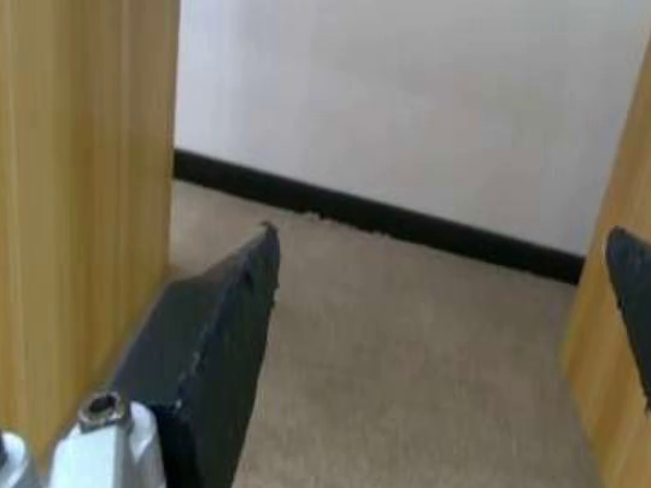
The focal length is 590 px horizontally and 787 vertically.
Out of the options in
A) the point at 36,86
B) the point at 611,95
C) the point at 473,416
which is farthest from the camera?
the point at 611,95

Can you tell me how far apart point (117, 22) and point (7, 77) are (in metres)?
0.175

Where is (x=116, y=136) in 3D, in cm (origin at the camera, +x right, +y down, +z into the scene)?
(-23.0, -8.9, 67.9)

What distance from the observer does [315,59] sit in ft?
3.503

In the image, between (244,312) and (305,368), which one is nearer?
(244,312)

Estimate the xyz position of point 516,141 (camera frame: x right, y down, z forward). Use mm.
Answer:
(355, -143, 1053)

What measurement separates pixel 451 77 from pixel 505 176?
0.175 meters

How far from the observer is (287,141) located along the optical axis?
1118 millimetres

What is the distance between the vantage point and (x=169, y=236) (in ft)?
2.996

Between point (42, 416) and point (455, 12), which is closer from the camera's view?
point (42, 416)

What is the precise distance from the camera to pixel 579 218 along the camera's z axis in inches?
42.39

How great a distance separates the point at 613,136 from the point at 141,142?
80.7 centimetres

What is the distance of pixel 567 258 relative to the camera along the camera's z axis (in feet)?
3.588

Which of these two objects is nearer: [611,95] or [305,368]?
[305,368]

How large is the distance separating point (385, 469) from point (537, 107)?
61.6 centimetres

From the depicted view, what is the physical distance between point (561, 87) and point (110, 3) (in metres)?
0.754

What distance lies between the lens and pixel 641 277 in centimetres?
12.0

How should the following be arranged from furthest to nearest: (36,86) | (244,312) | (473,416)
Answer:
(473,416)
(36,86)
(244,312)

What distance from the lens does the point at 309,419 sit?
2.342 ft

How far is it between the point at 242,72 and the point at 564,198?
62.8 centimetres

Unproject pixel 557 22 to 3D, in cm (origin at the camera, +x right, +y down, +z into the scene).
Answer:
(40.6, -29.2, 98.5)

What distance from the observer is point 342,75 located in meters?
1.068

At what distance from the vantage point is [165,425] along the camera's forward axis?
3.50 inches
